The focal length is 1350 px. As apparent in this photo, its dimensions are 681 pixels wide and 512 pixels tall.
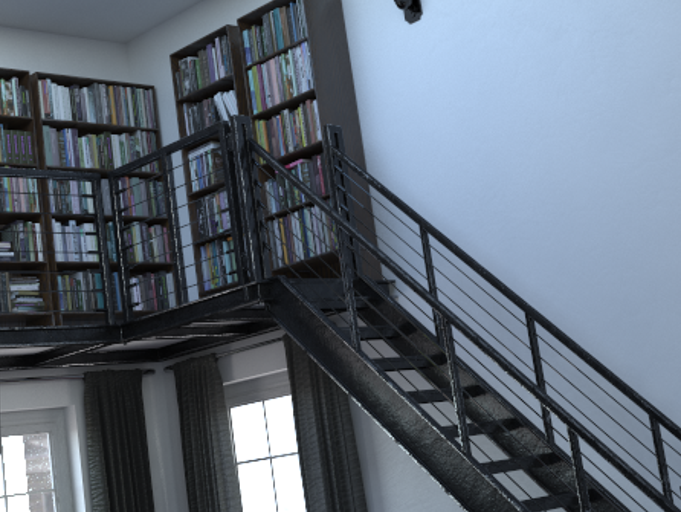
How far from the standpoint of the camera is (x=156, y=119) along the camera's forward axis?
337 inches

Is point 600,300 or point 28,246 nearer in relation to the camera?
point 600,300

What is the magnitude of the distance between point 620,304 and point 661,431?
584mm

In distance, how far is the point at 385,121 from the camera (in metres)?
7.14

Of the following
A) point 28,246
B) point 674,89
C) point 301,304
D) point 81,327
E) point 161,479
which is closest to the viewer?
point 674,89

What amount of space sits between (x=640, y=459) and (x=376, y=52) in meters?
2.58

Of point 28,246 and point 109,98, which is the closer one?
point 28,246

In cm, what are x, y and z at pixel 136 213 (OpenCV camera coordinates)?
(-125, -26, 831)

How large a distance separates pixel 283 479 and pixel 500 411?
2102 mm

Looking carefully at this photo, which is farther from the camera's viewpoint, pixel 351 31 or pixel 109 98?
pixel 109 98

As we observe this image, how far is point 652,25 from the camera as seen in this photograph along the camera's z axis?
234 inches

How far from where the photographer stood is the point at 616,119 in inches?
239

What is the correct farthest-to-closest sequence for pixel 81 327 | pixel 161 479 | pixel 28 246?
pixel 161 479 → pixel 28 246 → pixel 81 327

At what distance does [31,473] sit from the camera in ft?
26.0

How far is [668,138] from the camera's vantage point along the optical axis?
588 centimetres

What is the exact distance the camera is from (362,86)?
726 cm

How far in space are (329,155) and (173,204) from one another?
0.84 meters

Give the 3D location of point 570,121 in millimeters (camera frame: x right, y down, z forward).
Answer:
(1071, -627, 6265)

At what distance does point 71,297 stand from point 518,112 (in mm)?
2931

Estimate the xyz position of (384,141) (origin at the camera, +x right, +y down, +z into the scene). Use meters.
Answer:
(0.23, -0.61, 7.14)

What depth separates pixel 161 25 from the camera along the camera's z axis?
8.58m

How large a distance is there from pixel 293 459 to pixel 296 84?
85.5 inches

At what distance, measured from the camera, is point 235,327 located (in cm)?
779
